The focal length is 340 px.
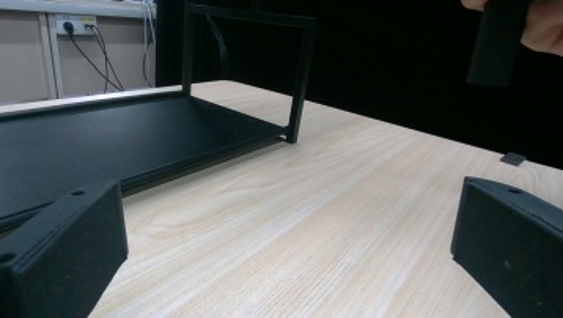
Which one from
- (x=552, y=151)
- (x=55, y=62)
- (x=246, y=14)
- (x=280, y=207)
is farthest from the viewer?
(x=55, y=62)

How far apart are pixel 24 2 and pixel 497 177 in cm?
162.5

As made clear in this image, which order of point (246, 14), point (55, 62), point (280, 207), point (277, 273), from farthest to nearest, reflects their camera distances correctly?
1. point (55, 62)
2. point (246, 14)
3. point (280, 207)
4. point (277, 273)

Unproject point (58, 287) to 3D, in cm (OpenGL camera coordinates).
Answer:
(-4.1, -2.4, -6.0)

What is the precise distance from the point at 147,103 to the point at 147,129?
10.3 centimetres

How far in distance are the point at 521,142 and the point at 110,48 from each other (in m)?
1.632

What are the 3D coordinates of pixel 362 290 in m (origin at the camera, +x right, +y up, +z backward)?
(0.043, -0.070, -0.183)

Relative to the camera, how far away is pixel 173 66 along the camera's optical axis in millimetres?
1392

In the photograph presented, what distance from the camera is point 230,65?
4.635 feet

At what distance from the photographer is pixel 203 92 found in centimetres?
54.6

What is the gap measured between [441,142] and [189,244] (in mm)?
376

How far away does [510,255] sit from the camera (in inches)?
3.09

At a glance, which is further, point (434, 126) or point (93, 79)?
point (93, 79)

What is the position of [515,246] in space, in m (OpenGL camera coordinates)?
(0.051, -0.019, -0.077)

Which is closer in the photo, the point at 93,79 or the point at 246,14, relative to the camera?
the point at 246,14

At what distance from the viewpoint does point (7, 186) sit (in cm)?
21.8

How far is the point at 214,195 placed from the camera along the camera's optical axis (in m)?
0.253

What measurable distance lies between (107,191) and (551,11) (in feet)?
0.914

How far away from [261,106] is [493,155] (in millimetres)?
308

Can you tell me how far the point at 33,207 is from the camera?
7.91 inches

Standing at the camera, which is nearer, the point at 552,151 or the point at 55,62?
the point at 552,151

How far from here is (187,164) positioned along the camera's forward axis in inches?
10.86

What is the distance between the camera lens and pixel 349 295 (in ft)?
0.586
